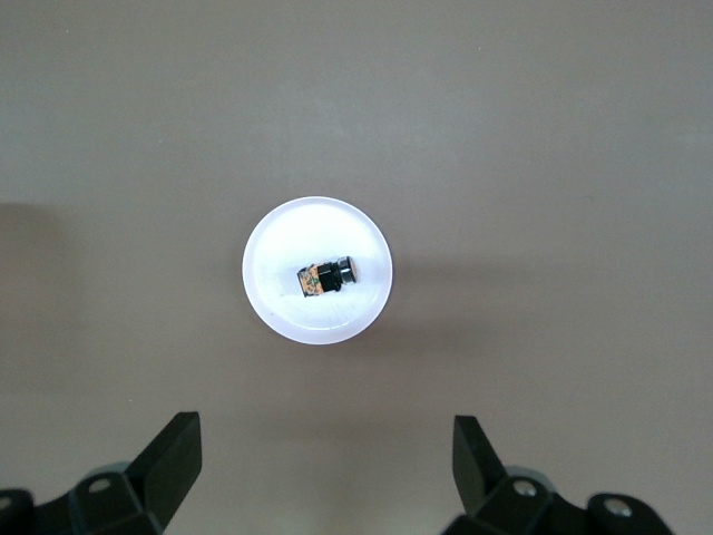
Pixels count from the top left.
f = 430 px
[request] how far in front of the tool tip is the switch at [326, 276], along the approach
Report lengths in inches.
[reply] 14.1
[request] how far in front of the tool tip is the plate at [273, 301], along the approach
Report lengths in inches.
[reply] 15.3
[request] what in-plane offset gets the end effector aligned with the switch at [326, 276] in the wrist cam view
Report lengths in inches. Count right and up as positive.
[reply] (-1.0, 0.4)
[request] how much to nudge the hand left or right for the plate at [273, 301]
Report lengths in inches. Use signs: + is right.
[reply] -3.8
